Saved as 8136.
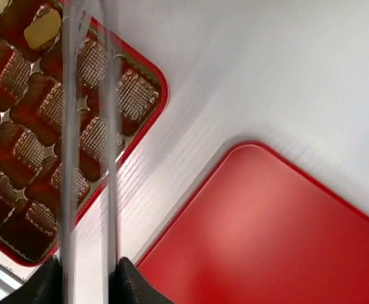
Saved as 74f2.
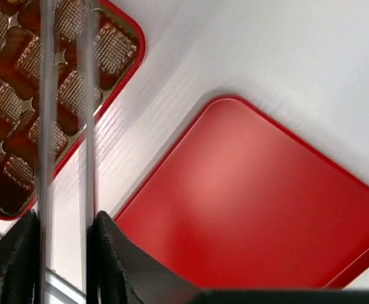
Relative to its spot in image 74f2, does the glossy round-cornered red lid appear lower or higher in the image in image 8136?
lower
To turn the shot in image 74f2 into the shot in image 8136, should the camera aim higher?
yes
